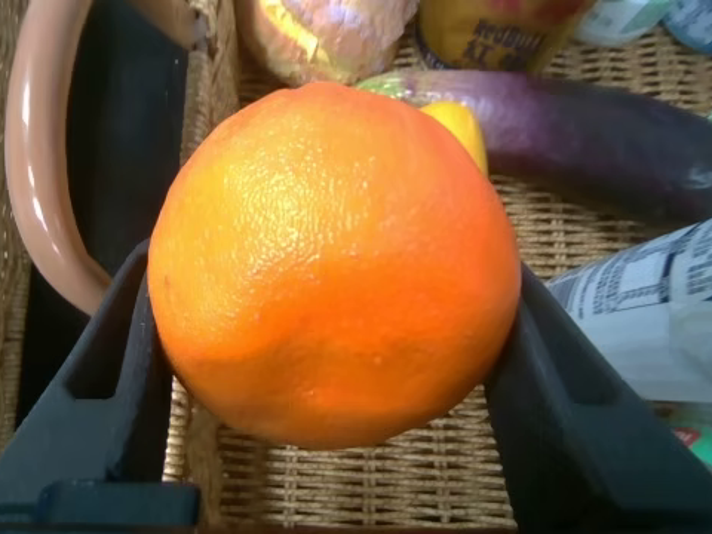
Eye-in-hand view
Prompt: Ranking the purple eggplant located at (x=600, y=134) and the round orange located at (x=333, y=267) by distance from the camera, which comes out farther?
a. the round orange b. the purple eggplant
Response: b

